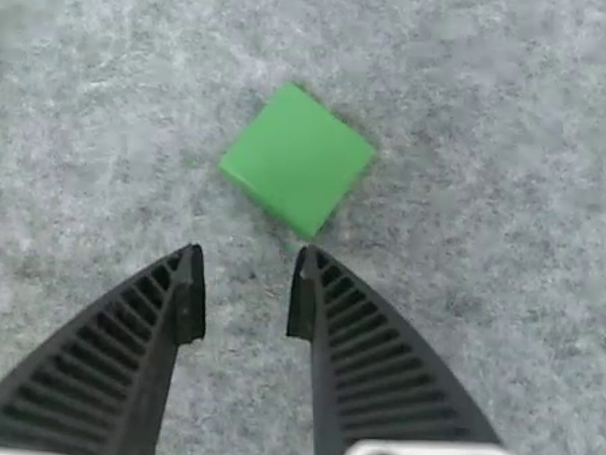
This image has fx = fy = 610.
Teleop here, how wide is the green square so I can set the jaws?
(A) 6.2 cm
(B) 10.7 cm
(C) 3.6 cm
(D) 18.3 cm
C
